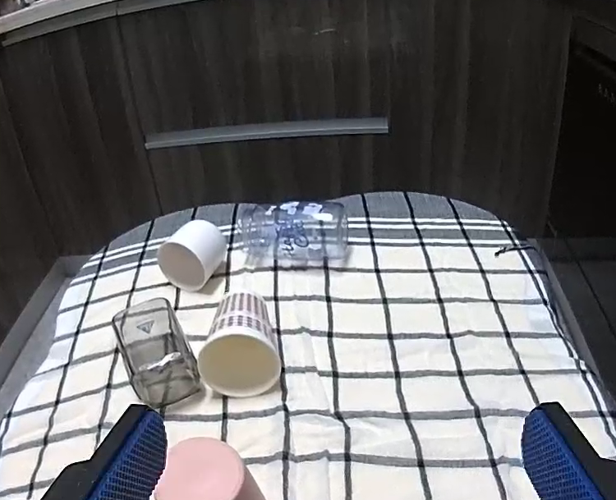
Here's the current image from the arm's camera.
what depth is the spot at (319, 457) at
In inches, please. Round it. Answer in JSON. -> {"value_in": 15}
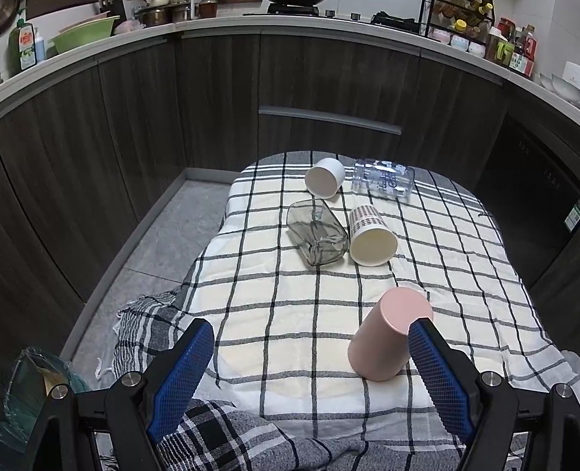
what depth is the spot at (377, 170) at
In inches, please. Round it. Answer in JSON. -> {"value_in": 21}
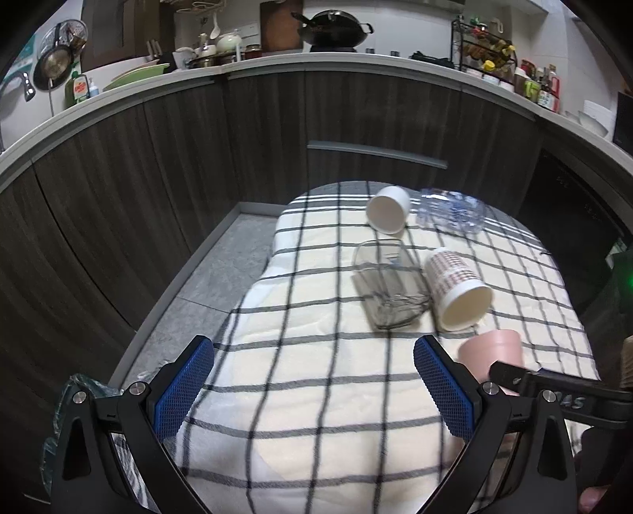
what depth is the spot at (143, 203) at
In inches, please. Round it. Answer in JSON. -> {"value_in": 25}
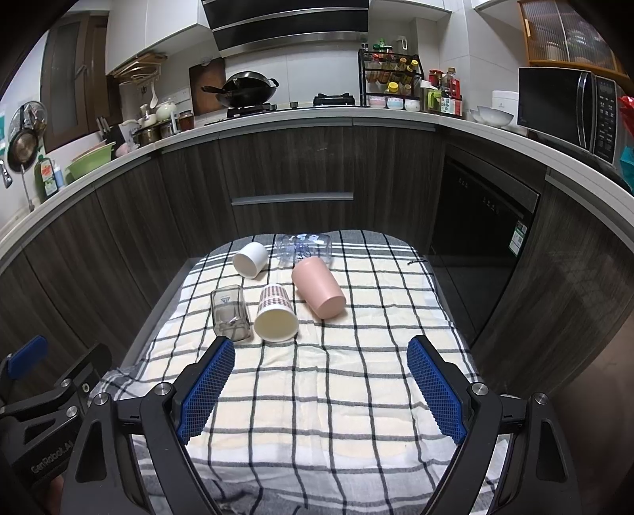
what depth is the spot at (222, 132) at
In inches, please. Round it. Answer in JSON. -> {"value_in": 35}
